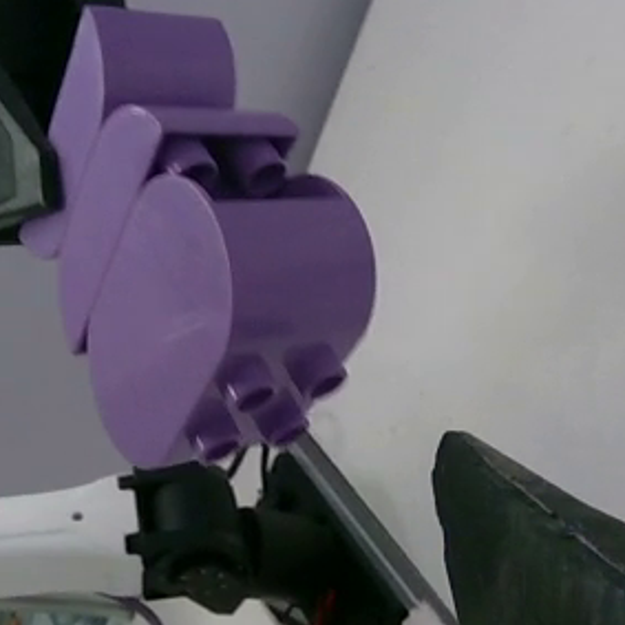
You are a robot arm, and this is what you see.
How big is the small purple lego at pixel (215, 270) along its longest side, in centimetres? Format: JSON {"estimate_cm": 9.1}
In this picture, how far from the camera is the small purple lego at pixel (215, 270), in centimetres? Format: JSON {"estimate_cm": 14.2}
